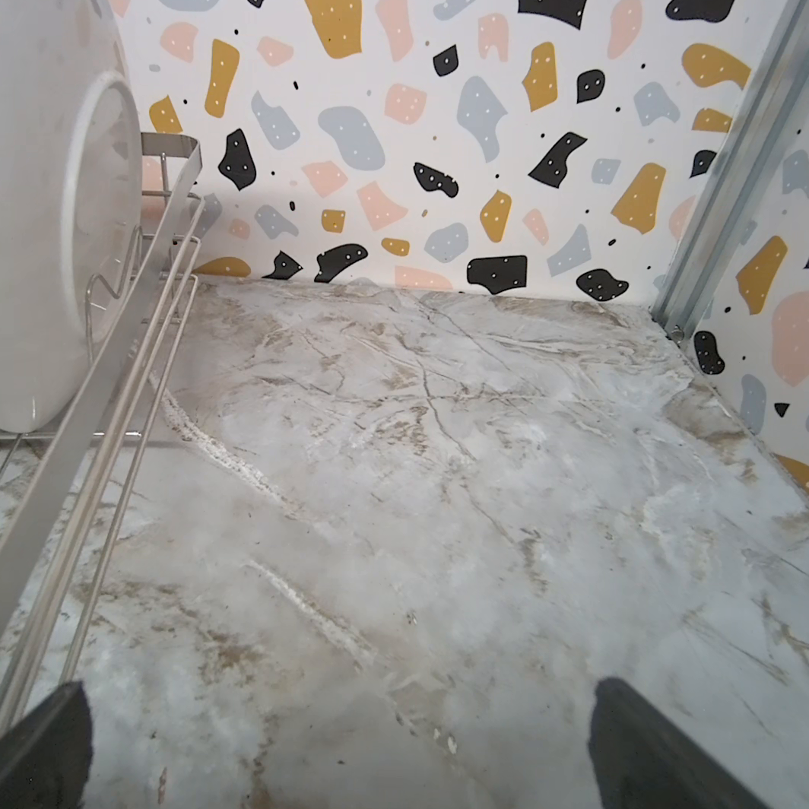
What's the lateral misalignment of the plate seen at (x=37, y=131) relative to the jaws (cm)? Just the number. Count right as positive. -10.8
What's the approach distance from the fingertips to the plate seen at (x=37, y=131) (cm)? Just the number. 13.7
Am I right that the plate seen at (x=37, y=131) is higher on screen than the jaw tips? yes
